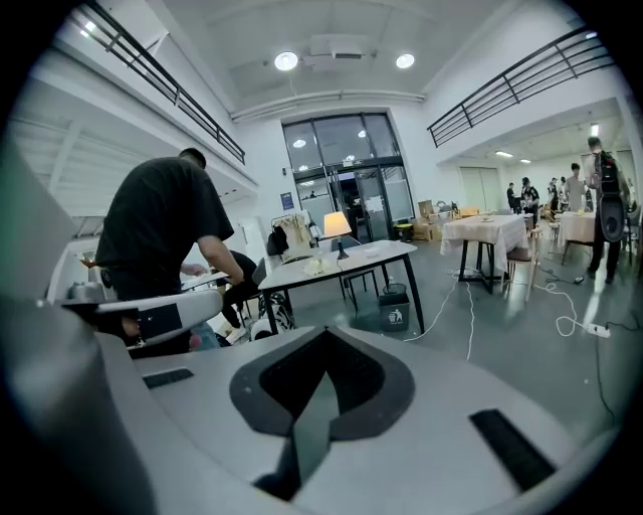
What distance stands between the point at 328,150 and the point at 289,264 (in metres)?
4.097

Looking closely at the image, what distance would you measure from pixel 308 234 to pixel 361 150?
3081mm

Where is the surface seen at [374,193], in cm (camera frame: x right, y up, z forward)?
(141.5, 178.3, 426.0)

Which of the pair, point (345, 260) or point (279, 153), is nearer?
point (345, 260)

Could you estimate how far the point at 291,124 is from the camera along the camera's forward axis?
12.767ft

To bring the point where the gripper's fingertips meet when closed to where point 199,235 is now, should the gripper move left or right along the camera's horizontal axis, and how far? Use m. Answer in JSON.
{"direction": "left", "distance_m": 0.452}

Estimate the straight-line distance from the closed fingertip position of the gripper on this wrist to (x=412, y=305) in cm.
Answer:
171.2

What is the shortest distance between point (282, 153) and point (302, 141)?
31.80 inches

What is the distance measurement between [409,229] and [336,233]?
3.884 m

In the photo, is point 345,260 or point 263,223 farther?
point 263,223

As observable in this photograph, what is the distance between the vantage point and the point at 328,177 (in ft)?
13.505

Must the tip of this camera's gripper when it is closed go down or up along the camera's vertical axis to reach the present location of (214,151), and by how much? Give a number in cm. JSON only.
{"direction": "up", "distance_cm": 168.3}

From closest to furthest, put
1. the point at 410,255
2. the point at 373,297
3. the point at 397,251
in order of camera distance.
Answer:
the point at 397,251
the point at 373,297
the point at 410,255

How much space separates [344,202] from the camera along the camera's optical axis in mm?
4075

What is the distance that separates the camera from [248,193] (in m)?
3.626

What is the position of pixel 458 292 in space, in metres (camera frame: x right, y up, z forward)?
(1.496, -0.439, 1.383)

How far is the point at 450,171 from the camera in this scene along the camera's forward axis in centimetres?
384.9

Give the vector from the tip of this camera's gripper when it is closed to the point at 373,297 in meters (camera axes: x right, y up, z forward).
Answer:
(0.601, -0.505, 1.753)

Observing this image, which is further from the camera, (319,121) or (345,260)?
(319,121)

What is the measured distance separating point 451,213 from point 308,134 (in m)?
4.856

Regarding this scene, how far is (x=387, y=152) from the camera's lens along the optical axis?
4124mm

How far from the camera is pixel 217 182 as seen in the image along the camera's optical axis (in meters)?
2.470

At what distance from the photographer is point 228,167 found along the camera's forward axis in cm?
236.0

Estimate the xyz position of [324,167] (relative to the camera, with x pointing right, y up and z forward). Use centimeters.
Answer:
(-7.8, 249.0, 406.9)

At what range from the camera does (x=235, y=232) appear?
357.1 centimetres

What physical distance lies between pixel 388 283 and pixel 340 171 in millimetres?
3702

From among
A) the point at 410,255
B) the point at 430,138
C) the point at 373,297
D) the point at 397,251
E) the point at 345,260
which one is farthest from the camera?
the point at 430,138
